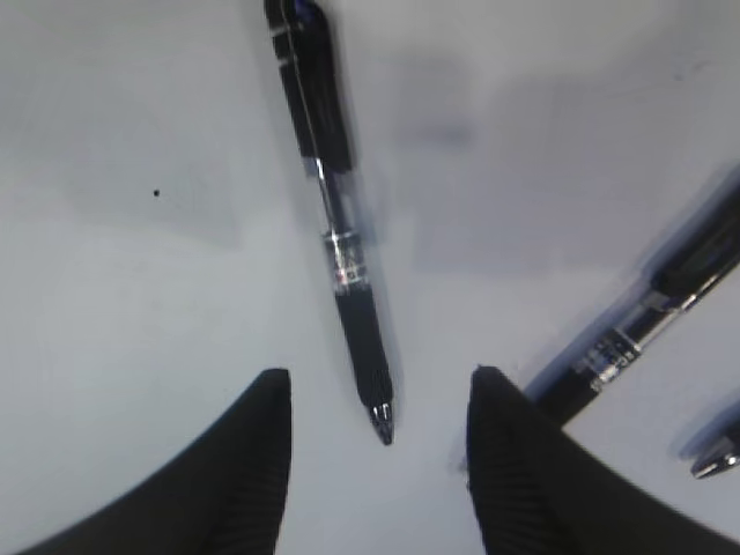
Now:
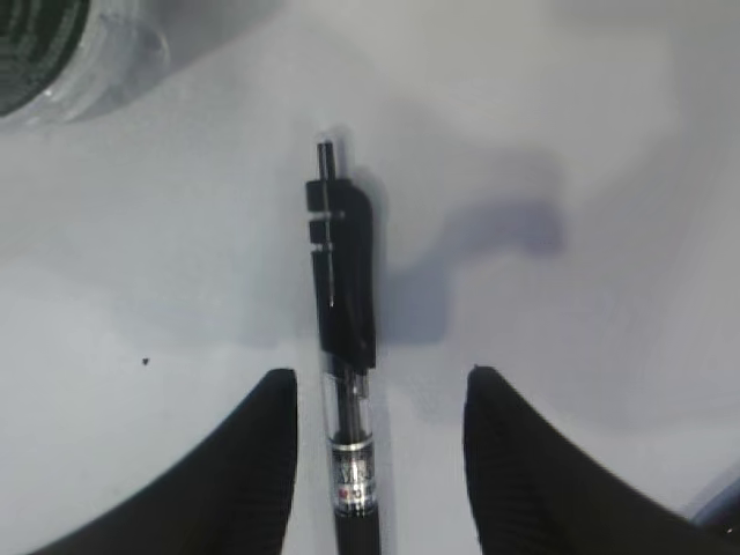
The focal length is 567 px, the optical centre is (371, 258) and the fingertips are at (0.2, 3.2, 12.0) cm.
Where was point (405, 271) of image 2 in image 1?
[371, 90]
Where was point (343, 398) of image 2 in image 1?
[328, 195]
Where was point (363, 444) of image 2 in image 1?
[350, 233]
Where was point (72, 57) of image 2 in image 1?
out of view
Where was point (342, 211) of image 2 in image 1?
[300, 23]
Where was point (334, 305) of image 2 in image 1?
[308, 111]
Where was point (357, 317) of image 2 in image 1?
[329, 123]
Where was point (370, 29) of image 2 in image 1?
out of view
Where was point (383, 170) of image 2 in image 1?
out of view
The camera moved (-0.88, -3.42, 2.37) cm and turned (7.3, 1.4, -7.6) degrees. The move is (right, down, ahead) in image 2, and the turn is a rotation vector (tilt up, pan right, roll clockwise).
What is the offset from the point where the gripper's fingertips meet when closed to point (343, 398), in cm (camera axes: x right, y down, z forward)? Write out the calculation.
In image 1: (328, 195)
Lens distortion: small
Without the rotation = (328, 195) rotated by (-7.3, -1.4, 7.6) degrees = (318, 261)
Shift in y = 261 - 398 = -137 px
Pixels from centre = 261 - 258 = 3 px
Depth = (focal length * move down - pixels from centre * move ahead) / shift = (567 * (-3.42) - 3 * 2.37) / (-137) = (-1939.14 - 7.11) / (-137) = -1946.25 / (-137) = 14.2 cm
Right of the camera = (x - centre x) * depth / focal length = (343 - 371) * 14.2 / 567 = -0.7 cm
Down from the camera = (y - centre y) * depth / focal length = (398 - 258) * 14.2 / 567 = 3.5 cm
Offset = (right, down, depth) - fingertips = (-0.7, 3.5, 14.2) - (0.2, 3.2, 12.0) = (-0.9, 0.3, 2.2) cm
Is that point where the fingertips would close? no
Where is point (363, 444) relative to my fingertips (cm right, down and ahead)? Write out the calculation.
In image 1: (350, 233)
Lens distortion: small
Without the rotation = (350, 233) rotated by (-7.3, -1.4, 7.6) degrees = (335, 302)
Shift in y = 302 - 444 = -142 px
Pixels from centre = 302 - 258 = 44 px
Depth = (focal length * move down - pixels from centre * move ahead) / shift = (567 * (-3.42) - 44 * 2.37) / (-142) = (-1939.14 - 104.28) / (-142) = -2043.42 / (-142) = 14.4 cm
Right of the camera = (x - centre x) * depth / focal length = (363 - 371) * 14.4 / 567 = -0.2 cm
Down from the camera = (y - centre y) * depth / focal length = (444 - 258) * 14.4 / 567 = 4.7 cm
Offset = (right, down, depth) - fingertips = (-0.2, 4.7, 14.4) - (0.2, 3.2, 12.0) = (-0.4, 1.5, 2.4) cm
Is that point where the fingertips would close? no
